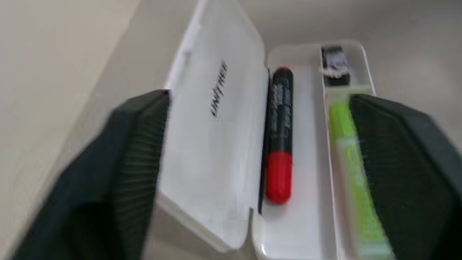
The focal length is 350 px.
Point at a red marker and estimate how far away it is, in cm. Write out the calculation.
Location: (279, 132)
Edges: (266, 136), (292, 136)
Apparent size = 292 - 266 = 26 px
Actual size ≈ 1.9 cm
Depth = focal length · actual size / apparent size = 350 · 1.9 / 26 = 25.6 cm
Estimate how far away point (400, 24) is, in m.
0.34
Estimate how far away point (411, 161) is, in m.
0.07
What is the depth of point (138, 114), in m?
0.08
